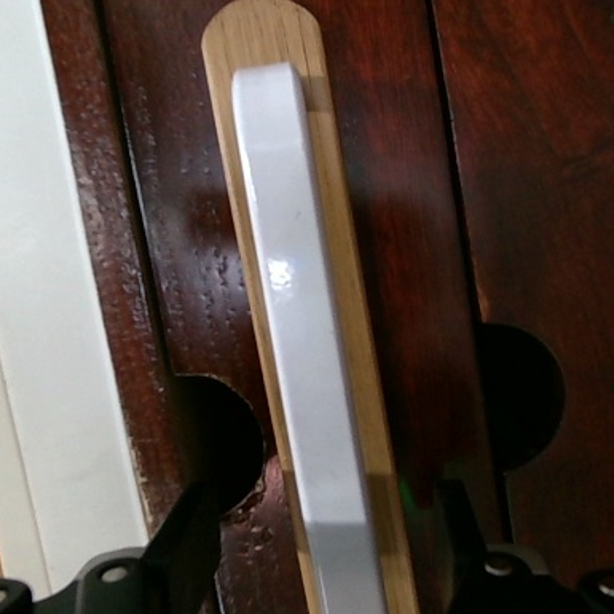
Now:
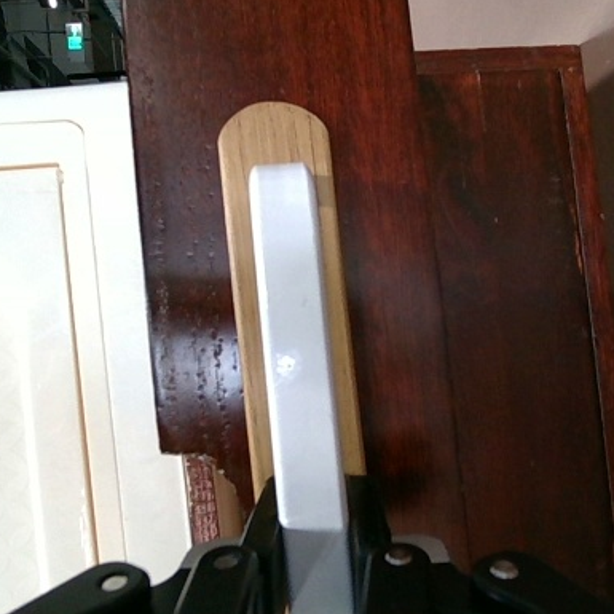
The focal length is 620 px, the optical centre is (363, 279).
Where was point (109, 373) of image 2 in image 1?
[2, 344]
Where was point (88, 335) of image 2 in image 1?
out of view
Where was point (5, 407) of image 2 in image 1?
out of view
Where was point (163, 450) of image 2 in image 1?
moved
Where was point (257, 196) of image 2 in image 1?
moved
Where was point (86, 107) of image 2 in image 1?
out of view
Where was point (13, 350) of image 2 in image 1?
out of view
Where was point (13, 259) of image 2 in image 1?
out of view
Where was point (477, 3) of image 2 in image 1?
out of view
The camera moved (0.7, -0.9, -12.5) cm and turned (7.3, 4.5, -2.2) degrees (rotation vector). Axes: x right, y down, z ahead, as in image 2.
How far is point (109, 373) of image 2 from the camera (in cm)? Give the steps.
Match in image 1: (2, 344)
Lens distortion: small
With the camera's turn undone = (2, 344) rotated by (-7.3, -4.5, 2.2) degrees = (-79, 415)
Disparity in x = -79 - 109 = -188 px
Pixels from centre = -79 - 363 = -442 px
Depth = (focal length × move right - pixels from centre × move ahead) / disparity = (620 × 0.7 - (-442) × (-12.5)) / (-188) = (434 - 5525) / (-188) = -5091 / (-188) = 27.1 cm
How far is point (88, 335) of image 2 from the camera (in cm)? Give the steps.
Match in image 1: out of view, so can't triangulate
Depth by eye ≈ 26.8 cm
